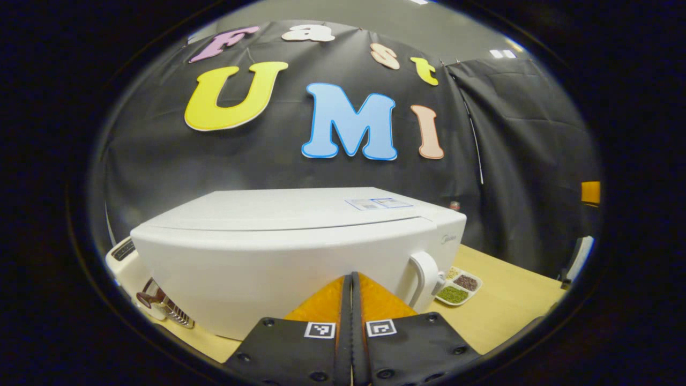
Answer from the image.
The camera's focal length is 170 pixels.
> Which of the spot at pixel (201,170) and the spot at pixel (293,282) is at the front, depth-wise?
the spot at pixel (293,282)
> Which of the spot at pixel (473,114) and the spot at pixel (324,123) is at the front, depth-wise?
the spot at pixel (324,123)
> Which of the spot at pixel (322,103) and the spot at pixel (441,240) is at the front, depth-wise?
the spot at pixel (441,240)
> distance the spot at pixel (322,103) and the spot at pixel (293,282)
585mm
> How far is the spot at pixel (364,125) from where the picture was taken?
577mm
> Not the pixel distance, the real one: how far is the spot at pixel (324,123) from the spot at pixel (473,114)?
1057mm
